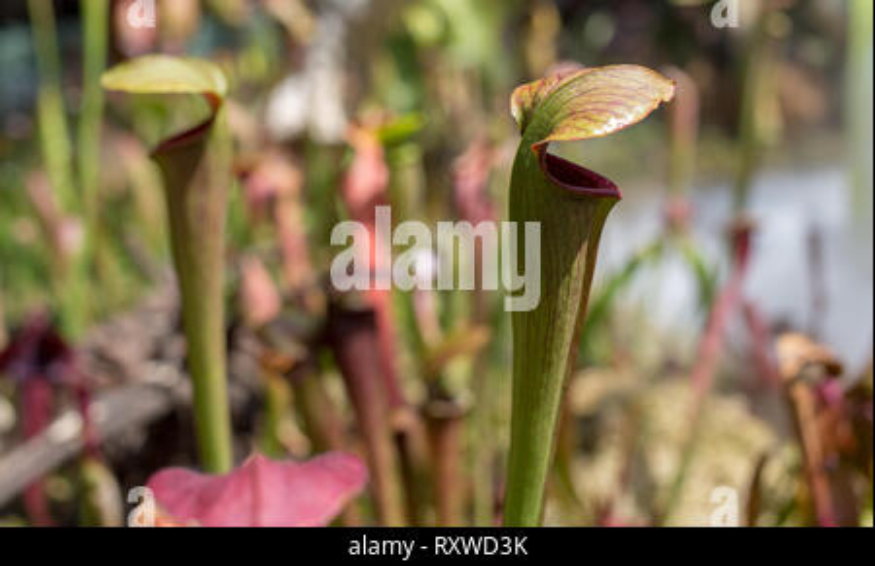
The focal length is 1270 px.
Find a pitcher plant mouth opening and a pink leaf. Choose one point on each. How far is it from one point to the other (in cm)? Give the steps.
Pitcher plant mouth opening: pixel (576, 176), depth ≈ 48.4 cm
Pink leaf: pixel (263, 493), depth ≈ 51.3 cm
Offset across the image ≈ 17.5 cm
Depth offset = 51.3 − 48.4 = 2.9 cm
Straight-line distance = √(offset across the image² + depth offset²) = √(17.5² + 2.9²) = 17.7 cm
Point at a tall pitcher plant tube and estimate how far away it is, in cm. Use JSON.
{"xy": [562, 249], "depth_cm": 47.7}
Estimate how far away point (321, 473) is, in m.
0.526
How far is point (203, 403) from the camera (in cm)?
62.6
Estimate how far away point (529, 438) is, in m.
0.507
